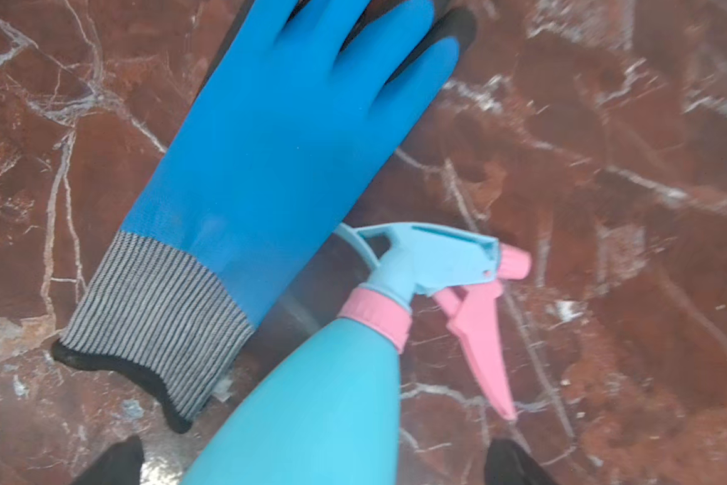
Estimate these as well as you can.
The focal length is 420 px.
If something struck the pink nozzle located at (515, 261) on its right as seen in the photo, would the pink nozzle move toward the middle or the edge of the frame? the middle
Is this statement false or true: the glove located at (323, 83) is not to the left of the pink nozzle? false
